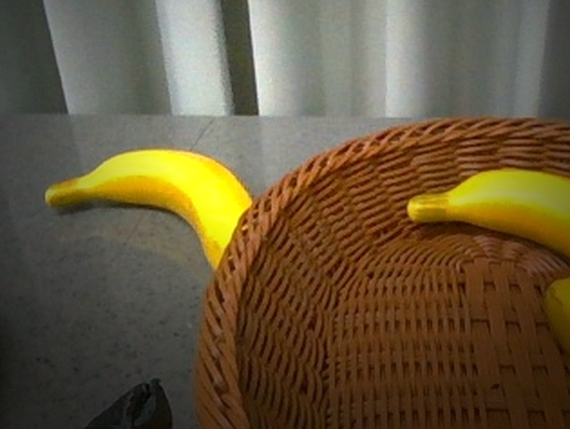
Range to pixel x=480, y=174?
The depth is 0.409 m.
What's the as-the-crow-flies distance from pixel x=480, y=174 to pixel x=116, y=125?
Roughly 0.354 m.
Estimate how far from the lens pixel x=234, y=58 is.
Pixel x=234, y=58 sits about 0.649 m away.
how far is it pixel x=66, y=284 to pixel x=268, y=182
I get 0.167 m.
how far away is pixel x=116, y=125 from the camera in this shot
Approximately 0.647 m.
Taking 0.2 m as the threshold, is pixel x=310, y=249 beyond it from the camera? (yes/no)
Yes.
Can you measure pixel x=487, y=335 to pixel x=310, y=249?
Roughly 0.100 m.
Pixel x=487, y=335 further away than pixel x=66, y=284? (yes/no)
No.
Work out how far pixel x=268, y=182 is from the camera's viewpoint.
The camera is 0.532 m from pixel x=268, y=182.
